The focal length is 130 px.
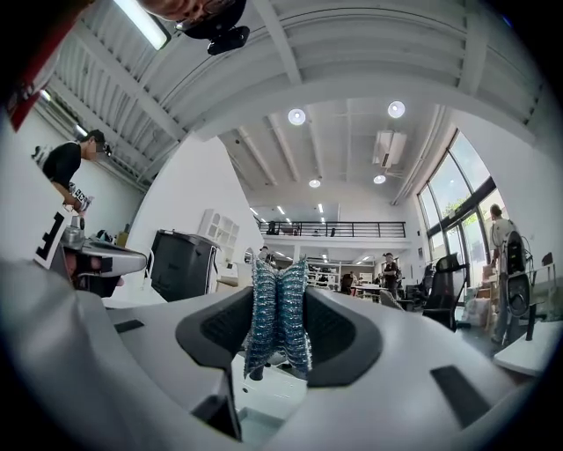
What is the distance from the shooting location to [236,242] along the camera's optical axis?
3254 millimetres

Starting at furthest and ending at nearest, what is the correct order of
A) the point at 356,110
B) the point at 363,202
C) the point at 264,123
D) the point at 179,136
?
the point at 363,202 > the point at 264,123 > the point at 356,110 > the point at 179,136

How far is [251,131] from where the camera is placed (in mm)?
4462

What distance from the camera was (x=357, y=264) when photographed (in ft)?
18.229

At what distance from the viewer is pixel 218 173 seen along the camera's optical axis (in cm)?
274.2

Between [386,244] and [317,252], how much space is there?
2.986 metres

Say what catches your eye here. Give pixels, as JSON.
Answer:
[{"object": "blue-silver mesh scrubber", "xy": [282, 316]}]

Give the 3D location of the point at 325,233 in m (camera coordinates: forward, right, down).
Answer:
(5.795, 1.886, 0.419)

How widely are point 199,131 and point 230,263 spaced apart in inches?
105.74

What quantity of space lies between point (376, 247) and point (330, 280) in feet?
7.577

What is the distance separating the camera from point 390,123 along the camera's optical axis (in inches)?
112.33

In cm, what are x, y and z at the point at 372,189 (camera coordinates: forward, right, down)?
(525.9, 405.8, -157.5)

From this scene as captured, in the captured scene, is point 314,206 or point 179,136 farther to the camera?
point 314,206

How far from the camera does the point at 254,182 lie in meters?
7.132

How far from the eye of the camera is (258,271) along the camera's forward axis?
0.097m

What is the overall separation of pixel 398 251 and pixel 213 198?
671.4 centimetres

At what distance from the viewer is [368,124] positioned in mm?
3212

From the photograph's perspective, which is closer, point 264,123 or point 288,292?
point 288,292
